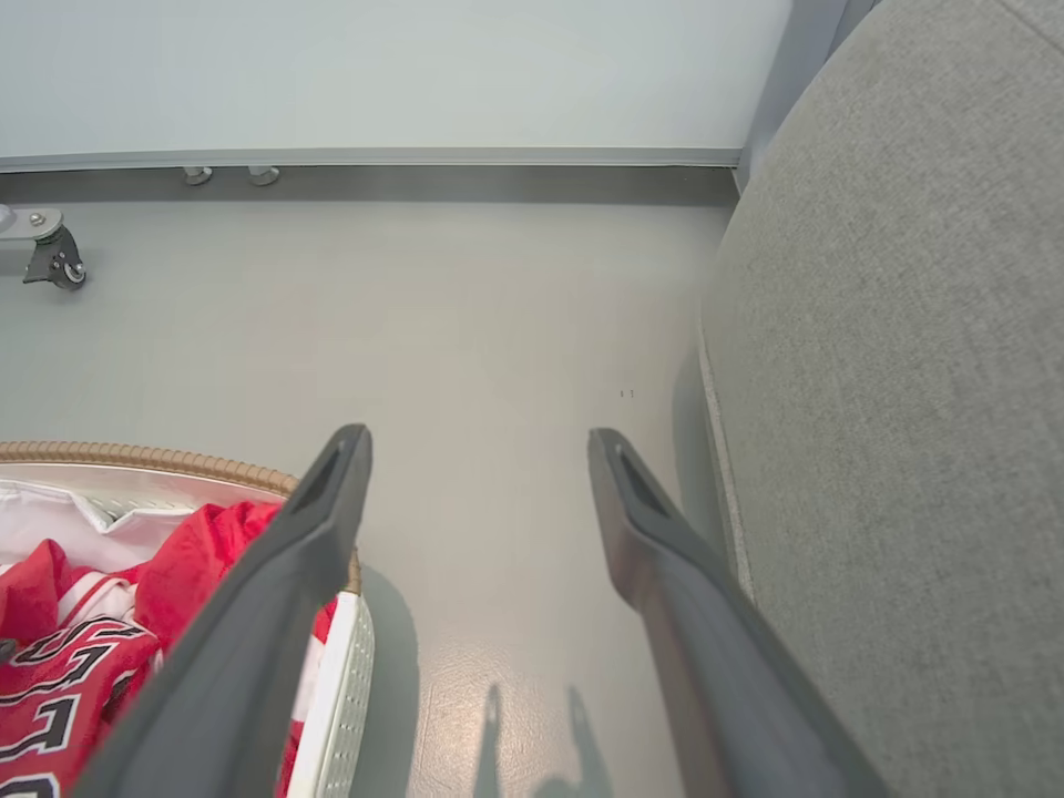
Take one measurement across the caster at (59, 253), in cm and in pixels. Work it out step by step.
Real span ≈ 6.4 cm
Edges: (54, 283), (64, 225)
Span in the image = √((64 − 54)² + (283 − 225)²) = 59 px
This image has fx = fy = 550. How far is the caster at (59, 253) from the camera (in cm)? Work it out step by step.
Distance from the camera = focal length × real span / span in the image = 550 × 6.4 / 59 = 59.7 cm
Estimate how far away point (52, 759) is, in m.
0.217
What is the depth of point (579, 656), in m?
0.360
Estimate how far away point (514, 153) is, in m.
0.559
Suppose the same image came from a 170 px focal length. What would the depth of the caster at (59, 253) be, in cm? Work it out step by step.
Distance from the camera = focal length × real span / span in the image = 170 × 6.4 / 59 = 18.4 cm
